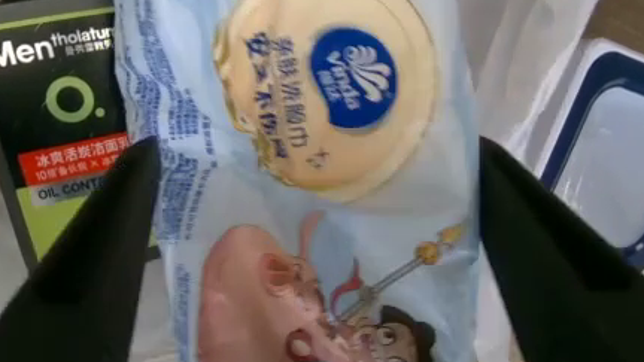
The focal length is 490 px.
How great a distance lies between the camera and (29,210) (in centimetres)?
14.6

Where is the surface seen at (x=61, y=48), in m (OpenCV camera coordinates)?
(-0.079, -0.040, 0.139)

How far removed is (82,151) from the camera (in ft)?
0.484

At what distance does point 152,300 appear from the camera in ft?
0.645

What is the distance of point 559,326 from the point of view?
0.094 metres

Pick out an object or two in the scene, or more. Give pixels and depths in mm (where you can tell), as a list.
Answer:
- dark bottle (55, 102): 142 mm
- pack (306, 72)

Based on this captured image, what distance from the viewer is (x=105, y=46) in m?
0.144

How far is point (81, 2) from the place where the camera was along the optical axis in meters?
0.140

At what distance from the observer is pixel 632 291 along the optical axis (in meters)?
0.088

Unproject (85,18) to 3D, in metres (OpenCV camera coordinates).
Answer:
(-0.072, -0.049, 0.141)

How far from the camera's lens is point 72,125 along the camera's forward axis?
0.476 ft

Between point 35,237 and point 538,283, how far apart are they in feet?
0.465
